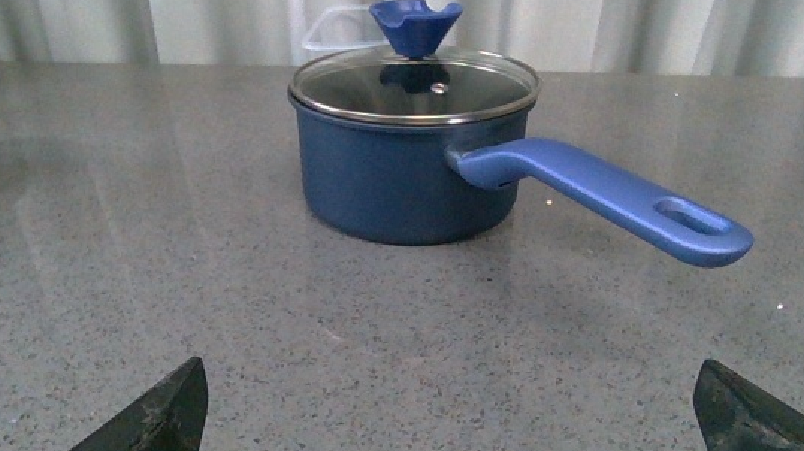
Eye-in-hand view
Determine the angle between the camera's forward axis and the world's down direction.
60 deg
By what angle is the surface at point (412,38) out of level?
52 deg
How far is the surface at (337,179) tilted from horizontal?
88 deg
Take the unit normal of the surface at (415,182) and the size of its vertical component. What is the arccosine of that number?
87 deg
